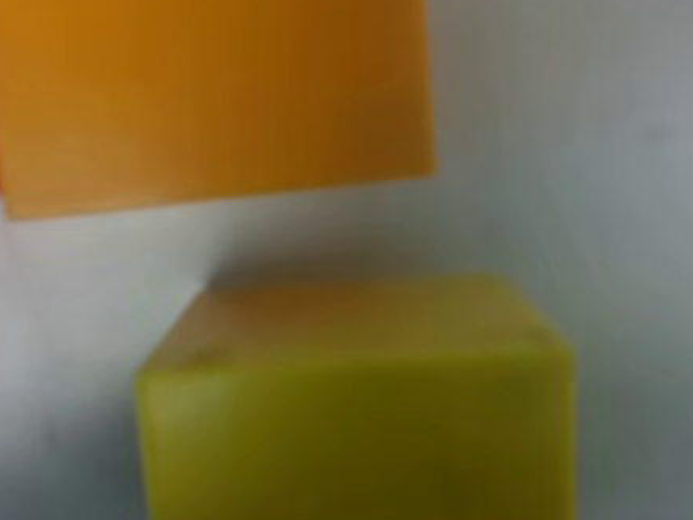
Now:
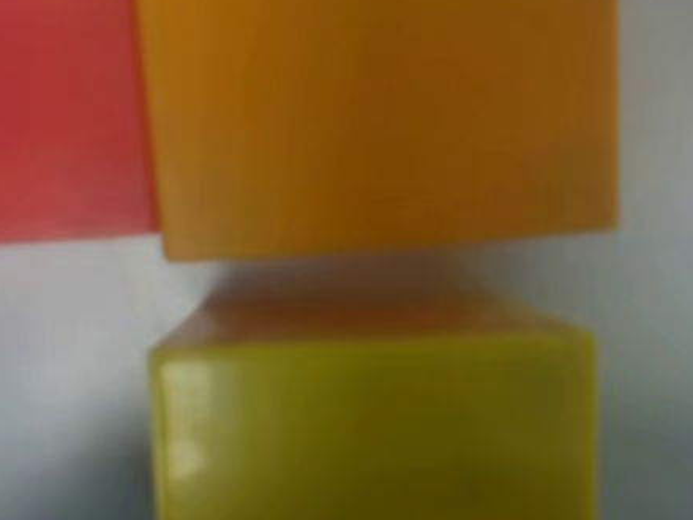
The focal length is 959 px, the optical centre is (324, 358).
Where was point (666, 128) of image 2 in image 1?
[530, 81]
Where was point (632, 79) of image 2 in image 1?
[495, 36]
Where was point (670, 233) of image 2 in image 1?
[538, 181]
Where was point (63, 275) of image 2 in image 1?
out of view
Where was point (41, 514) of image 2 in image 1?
out of view
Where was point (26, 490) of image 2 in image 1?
out of view
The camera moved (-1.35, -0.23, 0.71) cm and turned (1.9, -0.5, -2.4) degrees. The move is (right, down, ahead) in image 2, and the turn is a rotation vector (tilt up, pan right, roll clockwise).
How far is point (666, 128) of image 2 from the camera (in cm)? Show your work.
Same point in image 1: (530, 81)
Lens distortion: small
Corrected for the turn = (530, 81) rotated by (-1.9, 0.5, 2.4) degrees = (548, 124)
Shift in x = 548 − 666 = -118 px
Pixels from centre = 548 − 324 = 224 px
Depth = (focal length × move right − pixels from centre × move ahead) ÷ shift = (959 × (-1.35) − 224 × 0.71) ÷ (-118) = (-1294.65 − 159.04) ÷ (-118) = -1453.69 ÷ (-118) = 12.3 cm
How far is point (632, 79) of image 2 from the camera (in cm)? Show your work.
Same point in image 1: (495, 36)
Lens distortion: small
Corrected for the turn = (495, 36) rotated by (-1.9, 0.5, 2.4) degrees = (514, 78)
Shift in x = 514 − 632 = -118 px
Pixels from centre = 514 − 324 = 190 px
Depth = (focal length × move right − pixels from centre × move ahead) ÷ shift = (959 × (-1.35) − 190 × 0.71) ÷ (-118) = (-1294.65 − 134.9) ÷ (-118) = -1429.55 ÷ (-118) = 12.1 cm
